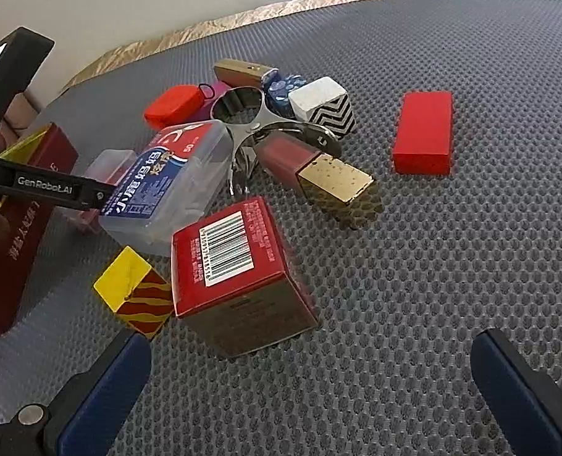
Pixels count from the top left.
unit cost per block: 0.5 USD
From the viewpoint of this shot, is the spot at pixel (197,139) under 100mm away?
No.
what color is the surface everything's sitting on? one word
Gray
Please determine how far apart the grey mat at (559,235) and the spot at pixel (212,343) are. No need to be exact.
approx 191mm
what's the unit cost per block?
It's 0.5 USD per block.
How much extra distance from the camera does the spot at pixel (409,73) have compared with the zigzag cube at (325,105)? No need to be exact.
The spot at pixel (409,73) is 51mm farther back.
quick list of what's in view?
A red box with a barcode, a clear plastic case with a printed label, a gold-capped tube, metal scissors-like handles, and several small colored blocks.
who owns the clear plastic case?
Can't tell who owns it from the photo.
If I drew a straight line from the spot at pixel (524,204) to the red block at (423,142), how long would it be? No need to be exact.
approx 72mm
